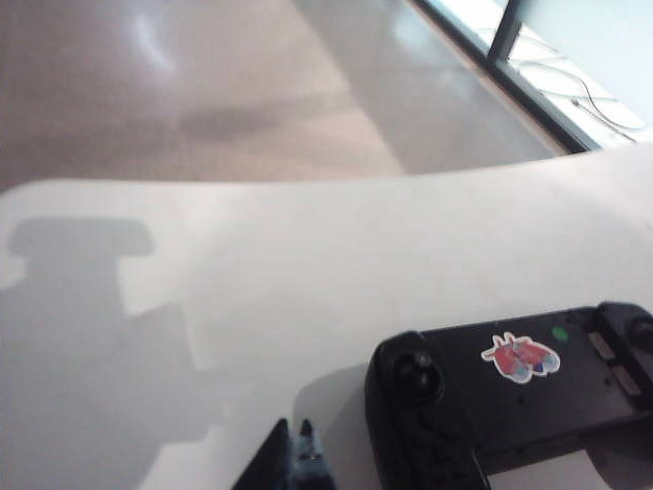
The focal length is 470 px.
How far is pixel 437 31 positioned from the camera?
2.454 metres

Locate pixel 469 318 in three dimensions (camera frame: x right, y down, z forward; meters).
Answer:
(0.105, 0.054, 0.345)

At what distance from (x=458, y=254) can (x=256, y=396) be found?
0.661 feet

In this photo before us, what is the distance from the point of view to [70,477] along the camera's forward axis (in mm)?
238

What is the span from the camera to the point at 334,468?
26.0cm

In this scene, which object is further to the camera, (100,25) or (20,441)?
(100,25)

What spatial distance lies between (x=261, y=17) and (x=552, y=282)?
2.246 metres

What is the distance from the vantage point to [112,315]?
0.303 meters

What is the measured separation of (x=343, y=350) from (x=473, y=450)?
0.102m

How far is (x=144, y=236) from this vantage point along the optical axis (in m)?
0.351

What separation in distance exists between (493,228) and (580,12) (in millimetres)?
1738

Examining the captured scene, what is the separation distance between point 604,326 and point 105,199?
37.1cm

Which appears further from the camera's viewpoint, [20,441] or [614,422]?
[614,422]

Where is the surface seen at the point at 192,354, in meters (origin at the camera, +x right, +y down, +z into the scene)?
(-0.082, 0.067, 0.293)

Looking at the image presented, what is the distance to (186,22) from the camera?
2118 mm

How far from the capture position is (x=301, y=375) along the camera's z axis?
294mm

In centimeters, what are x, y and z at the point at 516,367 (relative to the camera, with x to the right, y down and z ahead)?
(11.6, 7.5, 28.8)

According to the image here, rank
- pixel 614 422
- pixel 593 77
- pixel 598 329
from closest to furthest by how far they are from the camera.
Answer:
pixel 614 422
pixel 598 329
pixel 593 77

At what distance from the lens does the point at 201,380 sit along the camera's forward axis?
0.928ft

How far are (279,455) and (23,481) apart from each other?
219mm

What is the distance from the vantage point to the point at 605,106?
207.4cm

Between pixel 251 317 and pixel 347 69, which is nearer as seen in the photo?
pixel 251 317

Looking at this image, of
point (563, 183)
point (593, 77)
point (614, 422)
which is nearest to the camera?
point (614, 422)
